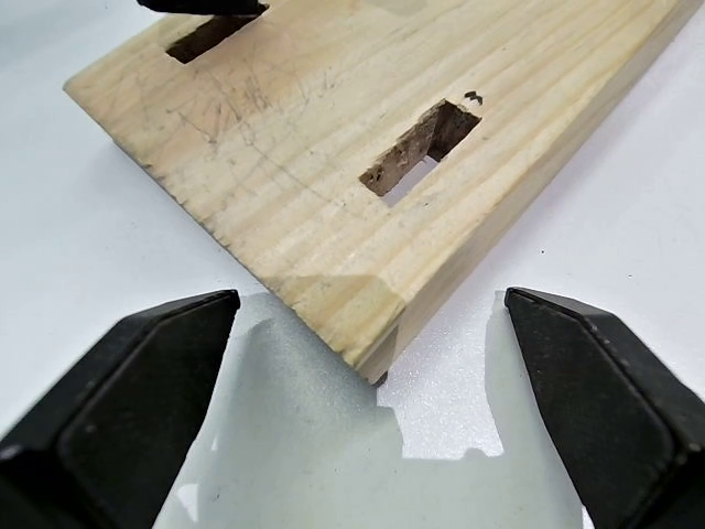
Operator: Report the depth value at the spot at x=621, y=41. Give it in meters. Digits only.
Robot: 0.105
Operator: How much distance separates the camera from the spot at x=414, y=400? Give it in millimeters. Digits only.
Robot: 98
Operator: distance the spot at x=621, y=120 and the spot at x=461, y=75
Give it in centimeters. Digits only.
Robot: 7.4
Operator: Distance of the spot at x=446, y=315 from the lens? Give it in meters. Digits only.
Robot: 0.107
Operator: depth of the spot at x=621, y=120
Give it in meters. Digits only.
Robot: 0.130
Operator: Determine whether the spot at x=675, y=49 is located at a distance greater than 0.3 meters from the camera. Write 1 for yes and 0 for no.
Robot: 0
